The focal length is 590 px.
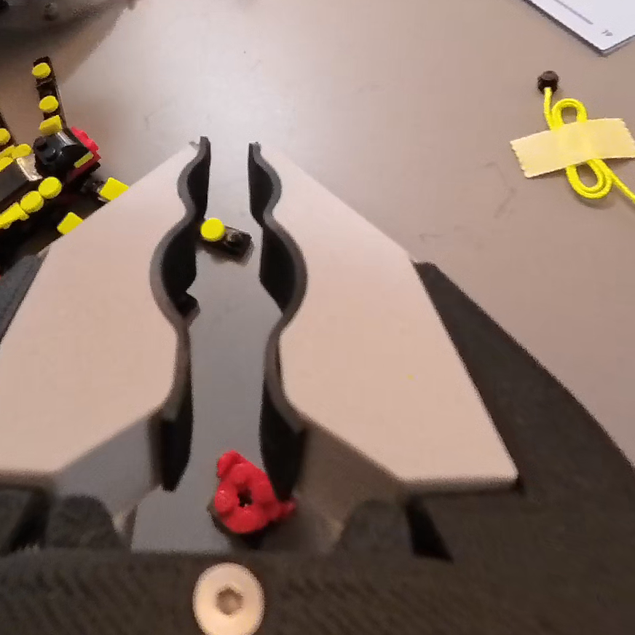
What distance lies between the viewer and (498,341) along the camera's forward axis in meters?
0.09

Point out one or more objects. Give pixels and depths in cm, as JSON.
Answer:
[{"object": "small red assembly", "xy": [243, 495], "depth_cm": 16.8}]

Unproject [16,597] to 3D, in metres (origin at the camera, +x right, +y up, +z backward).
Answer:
(-0.026, -0.023, -0.053)

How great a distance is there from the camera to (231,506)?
0.16 meters

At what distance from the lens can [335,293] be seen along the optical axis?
9.0 centimetres

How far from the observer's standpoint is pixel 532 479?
7.3 centimetres

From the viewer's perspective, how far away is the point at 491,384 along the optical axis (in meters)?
0.08

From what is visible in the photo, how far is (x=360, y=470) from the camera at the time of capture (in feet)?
0.24

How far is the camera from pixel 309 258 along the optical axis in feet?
0.31

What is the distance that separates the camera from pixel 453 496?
71mm
